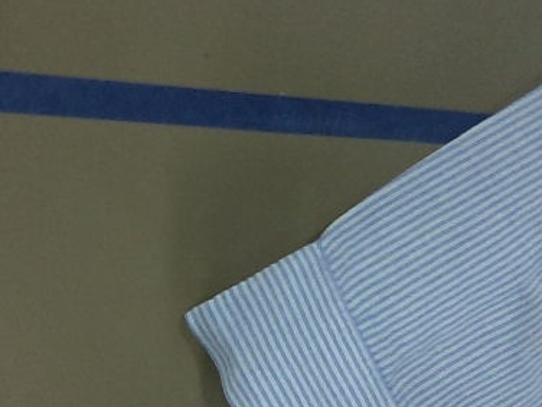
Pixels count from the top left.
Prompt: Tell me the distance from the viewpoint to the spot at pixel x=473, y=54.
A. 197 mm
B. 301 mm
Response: A.

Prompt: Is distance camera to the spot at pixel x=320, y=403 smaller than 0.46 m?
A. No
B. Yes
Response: B.

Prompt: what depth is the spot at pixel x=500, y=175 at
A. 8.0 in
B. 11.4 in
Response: A.

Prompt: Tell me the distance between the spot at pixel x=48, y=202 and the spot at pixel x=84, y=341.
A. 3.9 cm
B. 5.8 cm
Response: A.

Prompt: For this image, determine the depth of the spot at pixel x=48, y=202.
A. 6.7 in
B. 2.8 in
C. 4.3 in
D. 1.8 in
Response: A.

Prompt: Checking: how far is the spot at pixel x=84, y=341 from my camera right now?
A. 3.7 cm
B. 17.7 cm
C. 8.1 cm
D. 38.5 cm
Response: B.

